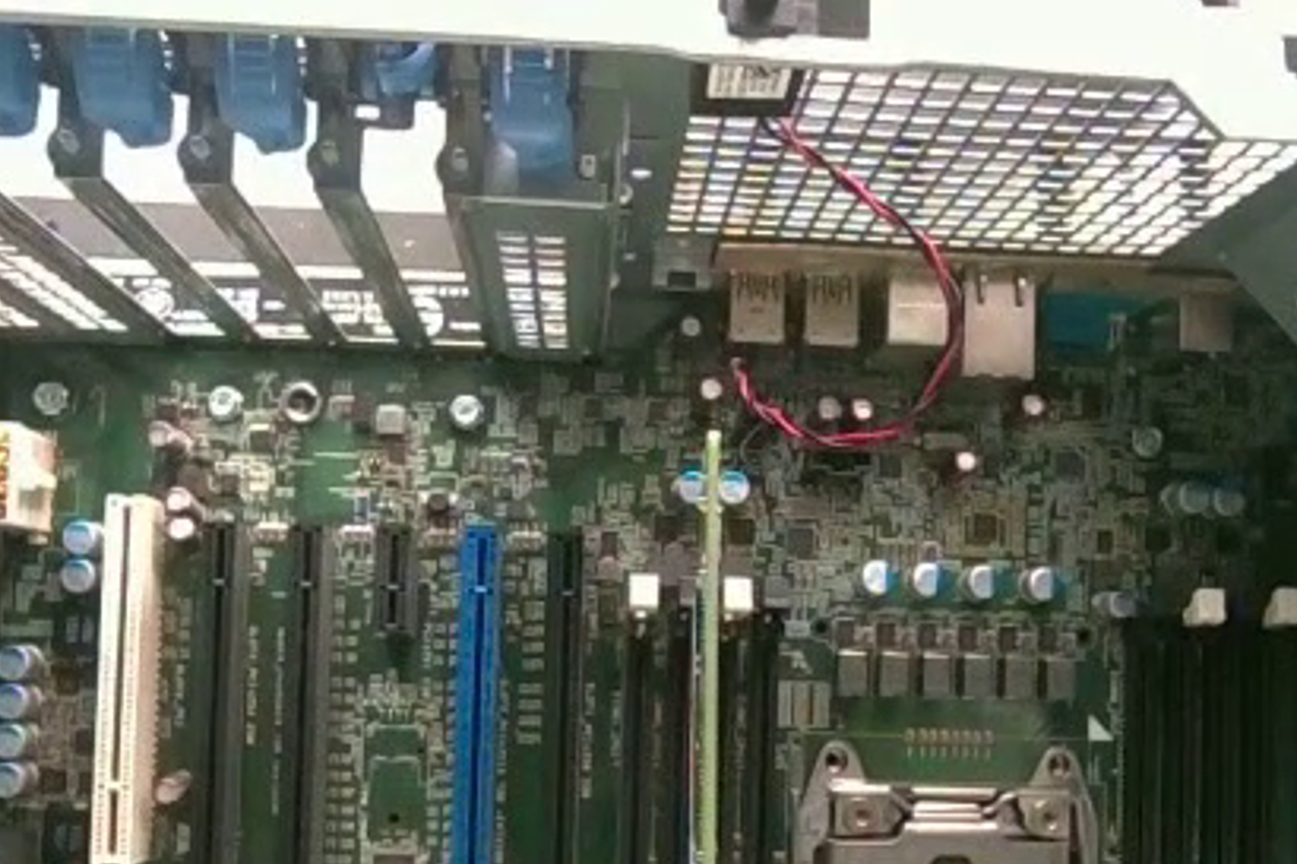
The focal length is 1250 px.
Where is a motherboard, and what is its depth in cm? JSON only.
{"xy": [415, 663], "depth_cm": 30.3}
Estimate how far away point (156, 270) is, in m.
0.247
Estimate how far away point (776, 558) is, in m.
0.309
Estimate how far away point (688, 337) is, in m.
0.299
